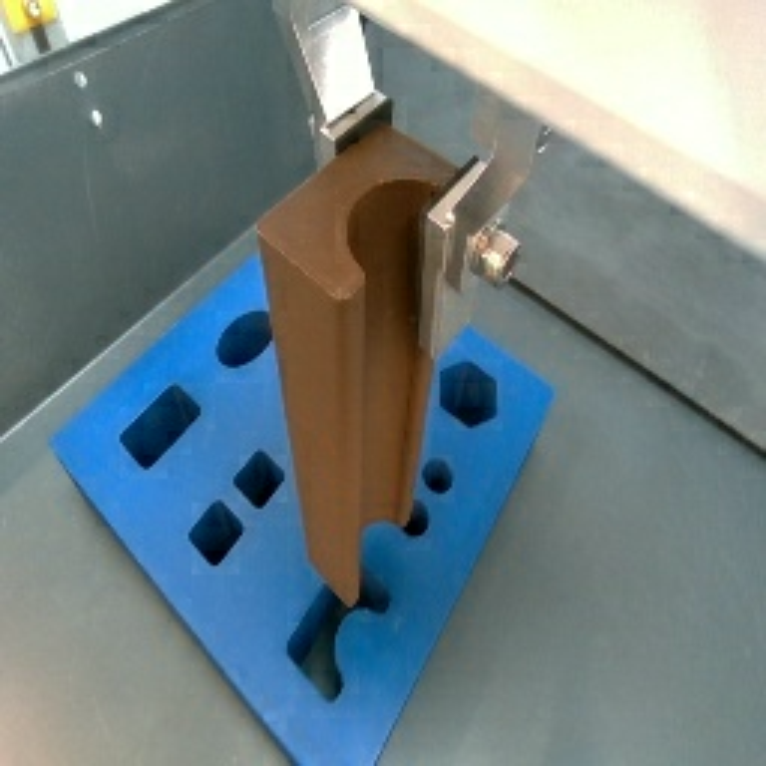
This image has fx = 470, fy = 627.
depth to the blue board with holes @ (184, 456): 27 cm
